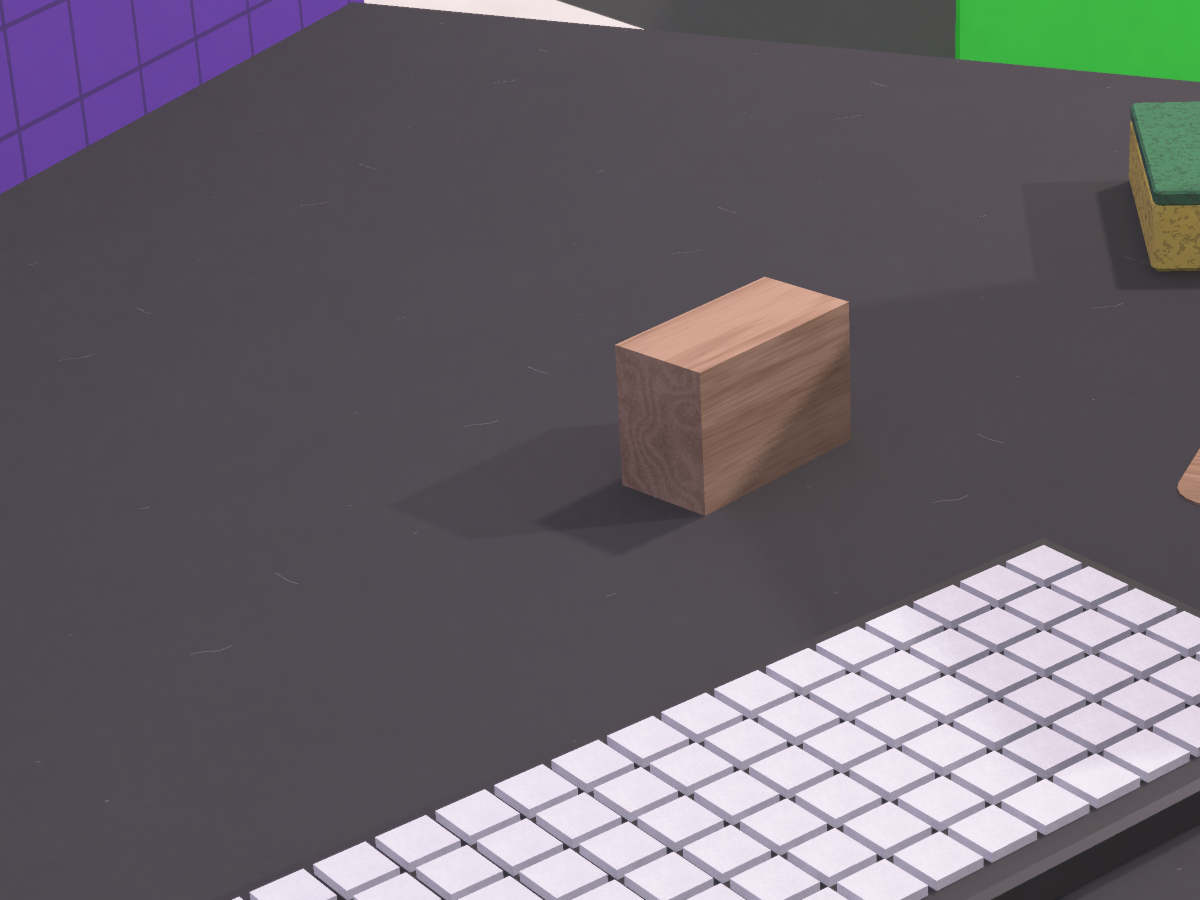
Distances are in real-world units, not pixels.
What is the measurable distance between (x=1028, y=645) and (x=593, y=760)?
135 mm

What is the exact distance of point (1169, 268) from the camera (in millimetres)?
1108

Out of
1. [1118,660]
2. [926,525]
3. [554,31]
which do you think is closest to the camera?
[1118,660]

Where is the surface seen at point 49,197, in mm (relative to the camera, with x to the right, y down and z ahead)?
(-241, -111, 1255)

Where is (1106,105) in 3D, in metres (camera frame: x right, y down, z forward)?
(0.229, -0.156, 1.295)

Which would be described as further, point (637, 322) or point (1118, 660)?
point (637, 322)

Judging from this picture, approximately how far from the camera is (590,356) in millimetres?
1066

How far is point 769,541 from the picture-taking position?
3.027ft

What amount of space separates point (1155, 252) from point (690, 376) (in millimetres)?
266

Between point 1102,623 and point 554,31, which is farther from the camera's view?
point 554,31

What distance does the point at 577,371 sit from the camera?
105.4cm

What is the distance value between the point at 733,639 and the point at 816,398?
0.131 m

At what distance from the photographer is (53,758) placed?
822 mm

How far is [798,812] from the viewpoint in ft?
2.445

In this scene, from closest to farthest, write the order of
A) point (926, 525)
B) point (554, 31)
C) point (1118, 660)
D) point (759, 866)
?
point (759, 866), point (1118, 660), point (926, 525), point (554, 31)

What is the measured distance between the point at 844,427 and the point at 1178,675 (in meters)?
0.213

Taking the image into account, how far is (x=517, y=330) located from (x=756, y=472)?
169 mm

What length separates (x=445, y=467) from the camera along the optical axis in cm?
98.5

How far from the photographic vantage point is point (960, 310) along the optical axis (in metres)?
1.088

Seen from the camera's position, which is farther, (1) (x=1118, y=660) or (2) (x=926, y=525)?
(2) (x=926, y=525)

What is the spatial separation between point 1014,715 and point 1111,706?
0.028 m

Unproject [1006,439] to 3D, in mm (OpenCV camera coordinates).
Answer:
(140, -4, 983)

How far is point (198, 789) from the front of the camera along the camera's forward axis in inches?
31.61
